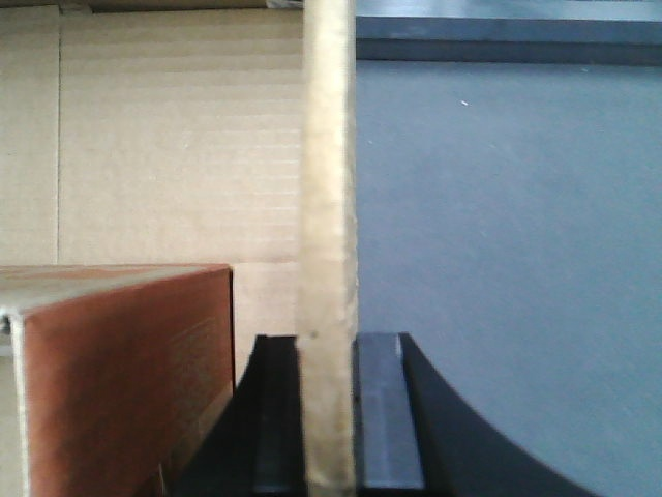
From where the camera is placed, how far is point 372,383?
92mm

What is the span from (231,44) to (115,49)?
6.3 centimetres

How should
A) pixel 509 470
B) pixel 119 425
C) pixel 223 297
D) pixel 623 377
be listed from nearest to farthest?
pixel 509 470, pixel 119 425, pixel 223 297, pixel 623 377

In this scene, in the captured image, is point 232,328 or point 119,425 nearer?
point 119,425

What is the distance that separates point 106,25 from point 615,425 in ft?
1.814

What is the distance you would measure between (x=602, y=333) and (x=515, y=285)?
0.334ft

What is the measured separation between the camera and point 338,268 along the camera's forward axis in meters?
0.083

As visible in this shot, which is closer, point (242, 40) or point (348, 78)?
point (348, 78)

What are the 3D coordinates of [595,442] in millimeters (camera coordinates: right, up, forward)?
(257, -207, 501)

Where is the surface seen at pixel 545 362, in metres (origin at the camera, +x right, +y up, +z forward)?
(0.227, -0.141, 0.546)

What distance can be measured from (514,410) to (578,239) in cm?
21.9

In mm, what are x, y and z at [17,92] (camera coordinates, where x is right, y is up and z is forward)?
(-170, 75, 279)

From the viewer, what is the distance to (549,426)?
516mm

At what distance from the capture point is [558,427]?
50.6 cm

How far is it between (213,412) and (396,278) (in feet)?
1.093

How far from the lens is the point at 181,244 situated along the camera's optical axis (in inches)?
10.58

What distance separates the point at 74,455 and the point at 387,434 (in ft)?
0.298

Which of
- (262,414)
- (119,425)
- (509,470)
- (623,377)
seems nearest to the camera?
(509,470)

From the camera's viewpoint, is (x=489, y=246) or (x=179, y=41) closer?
(x=179, y=41)

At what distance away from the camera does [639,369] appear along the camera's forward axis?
0.527 meters

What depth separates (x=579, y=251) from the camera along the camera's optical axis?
1.923 feet

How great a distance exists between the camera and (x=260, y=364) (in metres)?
0.102

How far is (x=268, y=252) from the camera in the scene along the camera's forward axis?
274 mm
